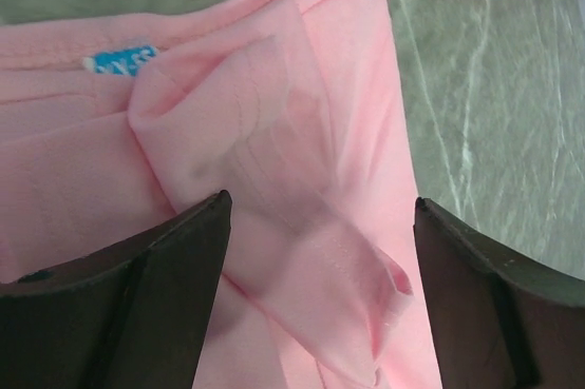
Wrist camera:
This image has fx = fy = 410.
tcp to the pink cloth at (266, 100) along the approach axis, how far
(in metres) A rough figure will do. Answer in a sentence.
In the gripper's forward direction, the gap from the tips to the pink cloth at (266, 100) measures 0.04m.
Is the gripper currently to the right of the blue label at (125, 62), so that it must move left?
yep
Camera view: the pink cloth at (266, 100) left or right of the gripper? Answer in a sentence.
The pink cloth at (266, 100) is positioned to the gripper's left.
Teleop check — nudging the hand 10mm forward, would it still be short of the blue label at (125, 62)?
yep
